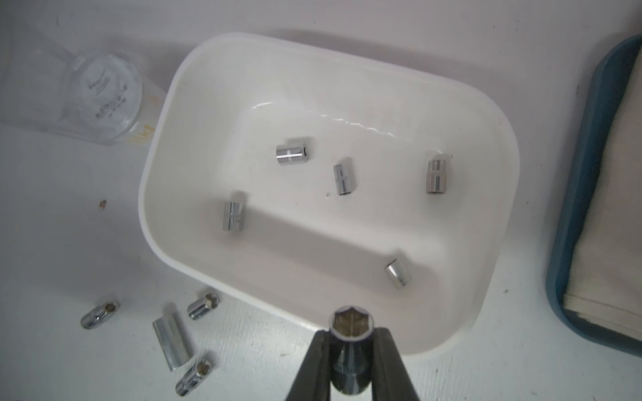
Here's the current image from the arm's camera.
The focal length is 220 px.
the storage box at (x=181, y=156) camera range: 18.8 cm.
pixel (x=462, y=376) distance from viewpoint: 18.4 cm.
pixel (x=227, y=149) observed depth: 22.4 cm.
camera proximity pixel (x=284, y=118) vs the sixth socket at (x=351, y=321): The sixth socket at (x=351, y=321).
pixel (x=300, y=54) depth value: 15.6 cm.
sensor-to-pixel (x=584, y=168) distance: 17.4 cm.
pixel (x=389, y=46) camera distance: 21.3 cm.
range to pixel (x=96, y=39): 26.2 cm.
